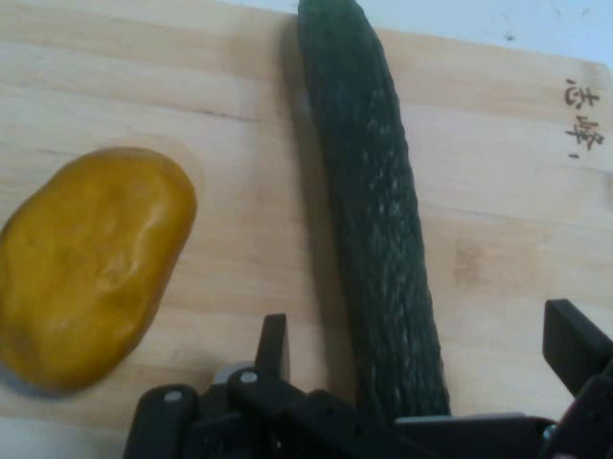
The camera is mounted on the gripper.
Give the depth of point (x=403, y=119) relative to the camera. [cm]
28.9 centimetres
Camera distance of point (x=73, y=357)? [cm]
18.8 centimetres
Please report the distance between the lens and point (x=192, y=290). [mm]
242 millimetres
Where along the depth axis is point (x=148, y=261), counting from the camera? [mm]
202 millimetres
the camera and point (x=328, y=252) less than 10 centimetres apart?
nope
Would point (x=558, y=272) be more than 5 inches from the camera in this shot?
yep
